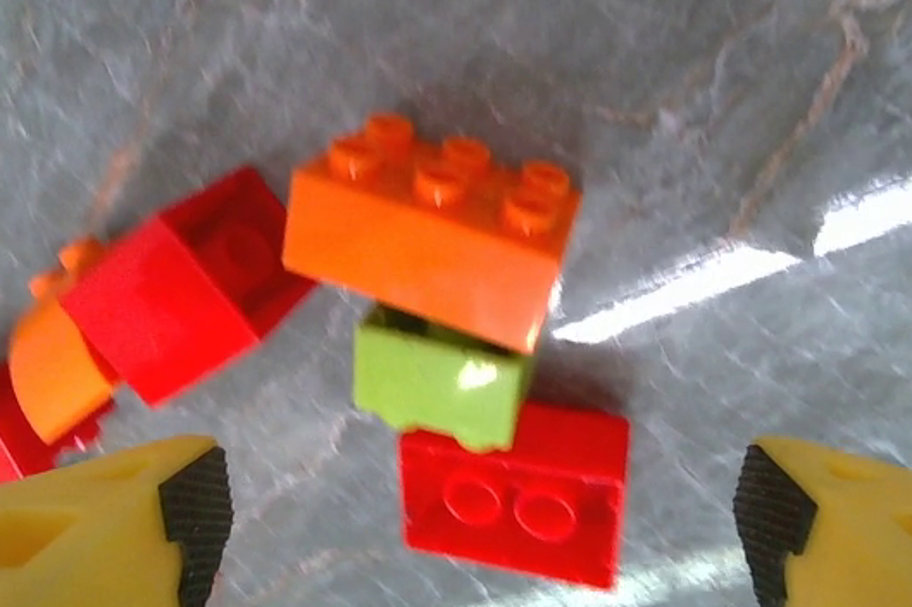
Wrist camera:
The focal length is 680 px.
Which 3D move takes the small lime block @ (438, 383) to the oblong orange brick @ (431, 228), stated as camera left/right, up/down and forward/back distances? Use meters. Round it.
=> left 0.00 metres, up 0.03 metres, back 0.01 metres
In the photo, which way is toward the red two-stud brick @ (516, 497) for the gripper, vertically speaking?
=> down
